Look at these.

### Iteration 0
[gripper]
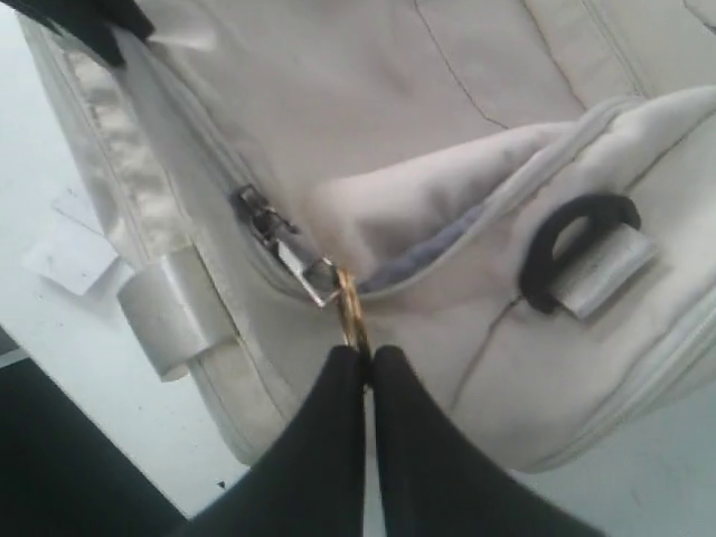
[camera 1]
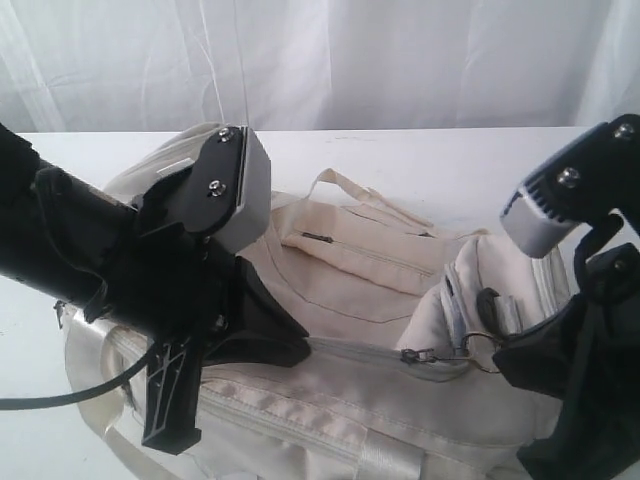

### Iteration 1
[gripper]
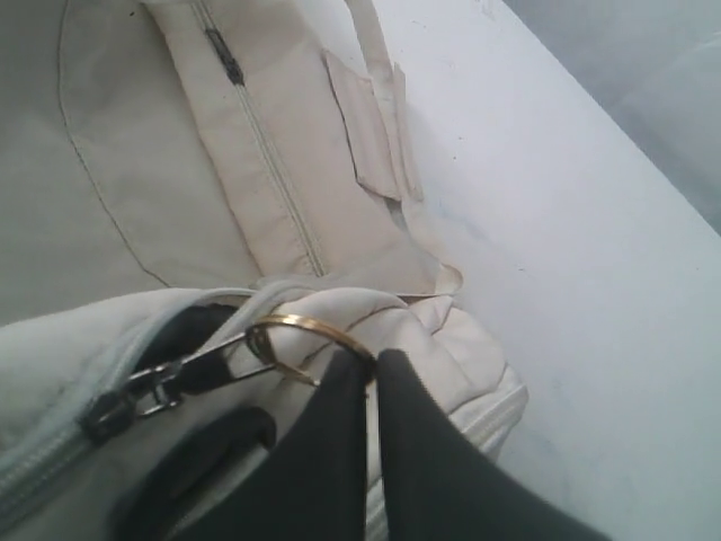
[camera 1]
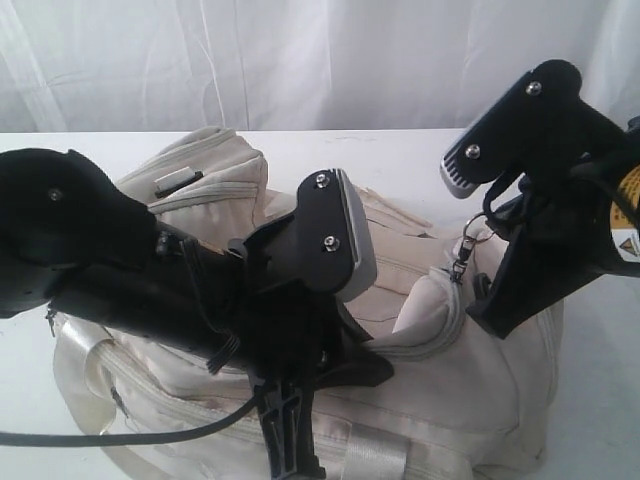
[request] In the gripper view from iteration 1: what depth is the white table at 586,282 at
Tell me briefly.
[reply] 49.4cm or so.
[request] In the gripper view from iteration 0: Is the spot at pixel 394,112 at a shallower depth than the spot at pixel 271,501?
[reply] no
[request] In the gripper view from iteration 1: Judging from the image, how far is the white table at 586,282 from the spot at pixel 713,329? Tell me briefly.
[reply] Around 16.7cm.
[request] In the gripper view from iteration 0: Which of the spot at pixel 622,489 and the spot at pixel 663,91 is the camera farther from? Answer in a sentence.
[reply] It's the spot at pixel 663,91.
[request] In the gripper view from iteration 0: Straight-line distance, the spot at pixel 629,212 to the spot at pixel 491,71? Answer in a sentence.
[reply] That's roughly 16.1cm.
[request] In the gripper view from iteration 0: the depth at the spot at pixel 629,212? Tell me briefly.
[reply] Looks like 24.2cm.
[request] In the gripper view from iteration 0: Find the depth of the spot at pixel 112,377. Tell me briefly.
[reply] Roughly 33.0cm from the viewpoint.
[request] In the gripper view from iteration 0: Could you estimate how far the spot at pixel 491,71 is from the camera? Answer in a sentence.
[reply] I'd say 36.4cm.
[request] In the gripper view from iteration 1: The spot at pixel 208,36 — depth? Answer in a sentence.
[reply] It's about 36.4cm away.
